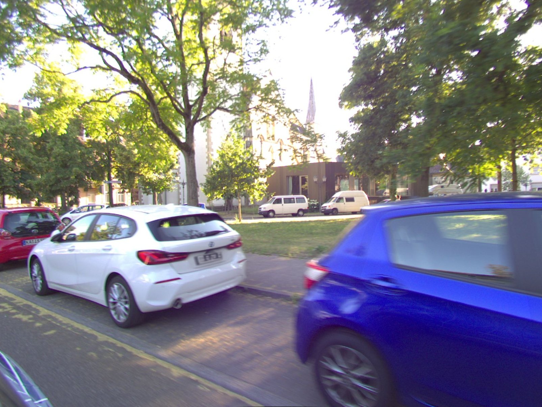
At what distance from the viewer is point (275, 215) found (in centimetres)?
3109

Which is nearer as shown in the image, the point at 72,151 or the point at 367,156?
the point at 367,156

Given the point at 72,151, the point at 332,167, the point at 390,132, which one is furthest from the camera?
the point at 332,167

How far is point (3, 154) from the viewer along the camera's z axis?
3257 centimetres

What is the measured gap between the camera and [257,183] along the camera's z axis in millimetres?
24010

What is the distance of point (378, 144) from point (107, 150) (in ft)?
143

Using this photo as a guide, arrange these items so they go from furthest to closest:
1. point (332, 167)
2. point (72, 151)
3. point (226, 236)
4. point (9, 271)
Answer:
point (332, 167) → point (72, 151) → point (9, 271) → point (226, 236)

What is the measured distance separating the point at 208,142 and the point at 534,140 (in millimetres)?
31985

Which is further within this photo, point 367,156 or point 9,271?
point 367,156

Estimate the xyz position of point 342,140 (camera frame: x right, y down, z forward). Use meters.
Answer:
(6.05, -5.15, 28.30)

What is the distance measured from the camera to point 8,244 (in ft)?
26.2

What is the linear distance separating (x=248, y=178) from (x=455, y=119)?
15.8 metres

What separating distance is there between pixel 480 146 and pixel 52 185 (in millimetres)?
32482

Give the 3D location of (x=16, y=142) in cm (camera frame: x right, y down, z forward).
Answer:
(-2481, -575, 3374)

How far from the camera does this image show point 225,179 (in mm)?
24205

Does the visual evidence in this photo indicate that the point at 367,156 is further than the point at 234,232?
Yes

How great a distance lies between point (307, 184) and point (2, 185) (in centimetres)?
3401

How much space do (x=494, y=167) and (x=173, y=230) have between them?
46.9 feet

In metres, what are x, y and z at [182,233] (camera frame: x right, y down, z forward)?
(-1.11, 0.37, 4.28)

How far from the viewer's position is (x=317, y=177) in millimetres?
38639

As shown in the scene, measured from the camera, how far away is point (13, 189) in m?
33.9

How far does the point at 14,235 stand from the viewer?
26.6 ft

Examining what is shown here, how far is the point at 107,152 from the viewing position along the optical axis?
52846 millimetres
